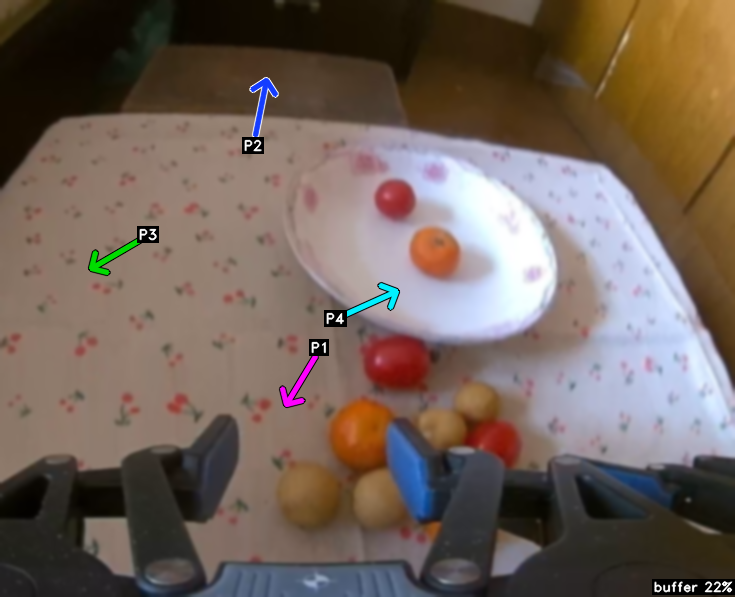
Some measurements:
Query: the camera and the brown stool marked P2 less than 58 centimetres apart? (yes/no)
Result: yes
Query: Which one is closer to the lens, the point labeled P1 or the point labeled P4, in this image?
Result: point labeled P1
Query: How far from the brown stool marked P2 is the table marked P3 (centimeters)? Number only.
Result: 29.0
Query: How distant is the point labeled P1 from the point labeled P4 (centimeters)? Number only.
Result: 10.3
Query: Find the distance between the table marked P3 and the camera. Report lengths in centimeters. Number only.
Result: 26.5
